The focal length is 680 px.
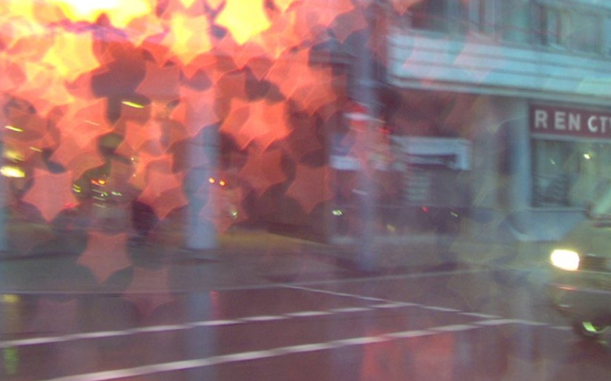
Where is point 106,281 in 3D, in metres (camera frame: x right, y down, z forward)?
(-3.68, 1.62, 12.39)

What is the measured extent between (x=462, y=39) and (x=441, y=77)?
1226 millimetres

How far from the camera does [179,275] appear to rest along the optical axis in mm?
13219

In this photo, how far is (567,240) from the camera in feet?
24.6

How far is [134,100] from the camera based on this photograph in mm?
18301

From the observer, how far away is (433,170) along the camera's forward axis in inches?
828

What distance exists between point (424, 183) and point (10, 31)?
12355 millimetres

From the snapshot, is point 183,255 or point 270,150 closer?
point 183,255

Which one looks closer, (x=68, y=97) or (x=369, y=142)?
(x=369, y=142)

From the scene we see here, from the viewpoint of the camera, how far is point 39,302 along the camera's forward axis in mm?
9963

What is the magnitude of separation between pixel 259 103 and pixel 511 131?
27.7 ft

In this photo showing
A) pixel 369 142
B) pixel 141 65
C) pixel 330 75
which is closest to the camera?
pixel 369 142

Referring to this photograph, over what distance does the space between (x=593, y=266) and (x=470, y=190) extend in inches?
582

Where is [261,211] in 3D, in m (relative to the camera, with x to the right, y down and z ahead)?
(-1.56, 0.70, 23.82)

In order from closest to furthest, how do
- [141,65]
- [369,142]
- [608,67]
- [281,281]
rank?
[281,281] < [369,142] < [141,65] < [608,67]

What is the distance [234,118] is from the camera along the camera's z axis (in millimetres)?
23352

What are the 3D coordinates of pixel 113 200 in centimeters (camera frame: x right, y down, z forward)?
(-722, 36, 2515)

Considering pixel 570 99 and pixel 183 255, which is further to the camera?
pixel 570 99

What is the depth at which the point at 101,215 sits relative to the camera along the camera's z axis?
80.4 feet

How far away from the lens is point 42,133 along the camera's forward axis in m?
29.4

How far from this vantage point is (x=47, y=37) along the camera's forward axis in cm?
1551

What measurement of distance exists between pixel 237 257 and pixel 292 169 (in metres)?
6.54

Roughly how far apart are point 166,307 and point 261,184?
5848 mm
